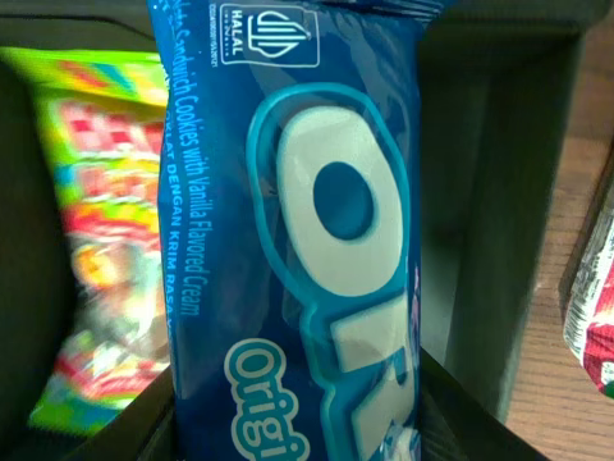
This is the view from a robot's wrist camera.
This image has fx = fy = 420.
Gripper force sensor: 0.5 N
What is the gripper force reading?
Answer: The gripper force sensor reads 0.5 N.
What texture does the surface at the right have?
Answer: wood grain
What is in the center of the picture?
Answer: a blue Oreo cookie packet
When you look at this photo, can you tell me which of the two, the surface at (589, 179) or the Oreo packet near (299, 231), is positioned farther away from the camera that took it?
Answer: surface at (589, 179)
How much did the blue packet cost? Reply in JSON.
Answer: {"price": null, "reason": "can't tell from the photo"}
